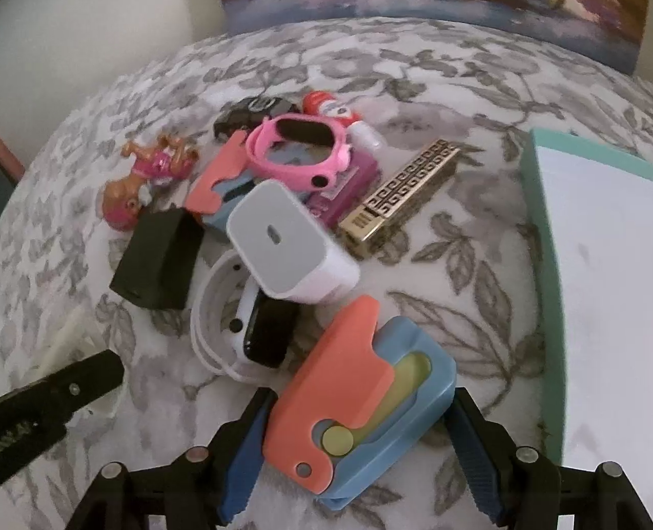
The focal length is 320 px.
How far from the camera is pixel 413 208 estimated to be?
15.2 cm

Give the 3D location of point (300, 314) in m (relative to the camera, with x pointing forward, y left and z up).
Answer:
(0.144, 0.012, -0.023)

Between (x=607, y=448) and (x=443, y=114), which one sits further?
(x=443, y=114)

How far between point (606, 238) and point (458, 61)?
207mm

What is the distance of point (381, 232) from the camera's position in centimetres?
14.2

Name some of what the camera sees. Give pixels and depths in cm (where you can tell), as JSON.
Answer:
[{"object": "teal-rimmed white tray", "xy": [545, 232], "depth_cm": 11.4}, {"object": "white charger block", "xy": [285, 245], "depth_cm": 10.2}, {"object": "black toy car", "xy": [245, 114], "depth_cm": 19.5}, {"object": "white band watch", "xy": [245, 332]}, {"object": "pink toy pup", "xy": [146, 178], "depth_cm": 19.1}, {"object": "orange-and-blue plastic case", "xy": [363, 403], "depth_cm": 9.4}]

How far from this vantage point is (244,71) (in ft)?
0.943

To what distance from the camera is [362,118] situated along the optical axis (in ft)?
0.659

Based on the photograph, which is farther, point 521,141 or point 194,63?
point 194,63

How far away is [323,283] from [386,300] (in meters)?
0.044

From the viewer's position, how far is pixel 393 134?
0.622ft

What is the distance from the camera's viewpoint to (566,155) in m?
0.140

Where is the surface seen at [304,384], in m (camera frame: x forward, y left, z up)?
(0.098, 0.008, -0.039)

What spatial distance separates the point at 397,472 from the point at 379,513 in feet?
0.066

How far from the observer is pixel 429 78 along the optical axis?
0.714 feet

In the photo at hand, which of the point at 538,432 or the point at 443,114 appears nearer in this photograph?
the point at 538,432

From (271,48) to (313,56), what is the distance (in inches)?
3.09

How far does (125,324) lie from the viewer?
6.52 inches
